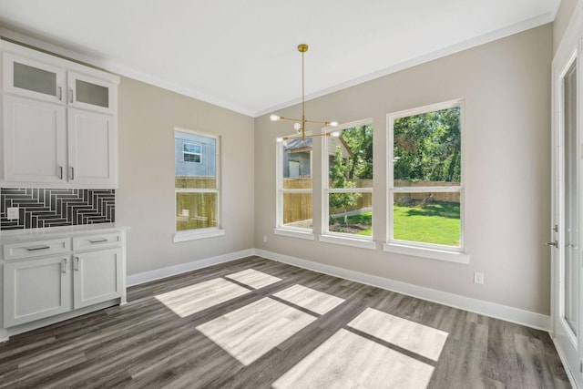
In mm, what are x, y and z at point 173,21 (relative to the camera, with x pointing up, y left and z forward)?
(1688, 1150, 2496)

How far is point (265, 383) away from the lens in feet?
5.84

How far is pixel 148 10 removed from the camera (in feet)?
7.68

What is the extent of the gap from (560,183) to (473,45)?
1657mm

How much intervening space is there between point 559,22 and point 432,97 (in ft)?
3.64

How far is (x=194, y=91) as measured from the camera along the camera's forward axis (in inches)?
164

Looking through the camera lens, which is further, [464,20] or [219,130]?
[219,130]

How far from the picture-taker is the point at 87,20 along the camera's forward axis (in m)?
2.48

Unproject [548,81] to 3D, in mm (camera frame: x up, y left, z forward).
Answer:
(1053, -2399, 2387)

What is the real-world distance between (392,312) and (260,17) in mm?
3311

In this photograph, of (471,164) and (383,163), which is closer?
(471,164)

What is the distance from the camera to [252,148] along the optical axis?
525 cm

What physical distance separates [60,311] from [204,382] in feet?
6.03

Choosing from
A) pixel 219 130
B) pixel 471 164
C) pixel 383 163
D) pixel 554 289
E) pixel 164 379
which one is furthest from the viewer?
pixel 219 130

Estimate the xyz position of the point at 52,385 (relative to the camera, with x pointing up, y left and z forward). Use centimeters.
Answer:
(-130, 163, 175)

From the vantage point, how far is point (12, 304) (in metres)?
2.28

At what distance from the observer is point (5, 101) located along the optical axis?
2387 millimetres

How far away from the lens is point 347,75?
3.61 m

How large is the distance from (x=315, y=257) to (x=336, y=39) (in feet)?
10.2

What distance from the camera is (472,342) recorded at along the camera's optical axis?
7.34ft

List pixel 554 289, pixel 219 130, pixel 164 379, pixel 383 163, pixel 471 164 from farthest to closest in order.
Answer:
pixel 219 130 > pixel 383 163 > pixel 471 164 > pixel 554 289 > pixel 164 379

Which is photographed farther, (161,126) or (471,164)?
(161,126)

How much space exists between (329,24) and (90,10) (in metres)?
2.22
